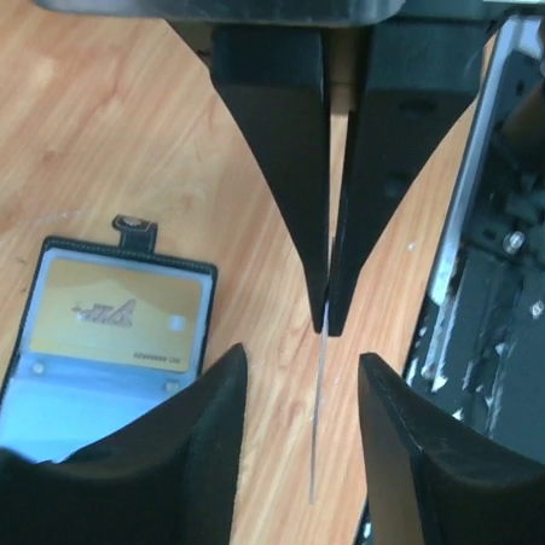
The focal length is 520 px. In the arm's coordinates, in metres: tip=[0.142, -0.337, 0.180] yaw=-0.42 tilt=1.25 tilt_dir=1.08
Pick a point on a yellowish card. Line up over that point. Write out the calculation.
Yellowish card: at (116, 314)
Going straight down, the gripper lands at: (249, 428)
Offset right in the image ≈ -0.080 m
Offset up in the image ≈ 0.056 m
Image right, in the arm's axes = (cos(yaw), sin(yaw)) = (cos(-0.42), sin(-0.42)) = (0.913, -0.408)
Image up, in the arm's axes = (-sin(yaw), cos(yaw)) = (0.408, 0.913)
Move = offset right × image right + offset up × image up = -0.080 × (0.913, -0.408) + 0.056 × (0.408, 0.913) = (-0.050, 0.084) m
Target = tip + move = (0.142, -0.337) + (-0.050, 0.084) = (0.092, -0.253) m
Length of the move = √((-0.050)² + 0.084²) = 0.098 m
Lined up before the move (within 0.02 m)? 0.098 ≥ 0.02, so no
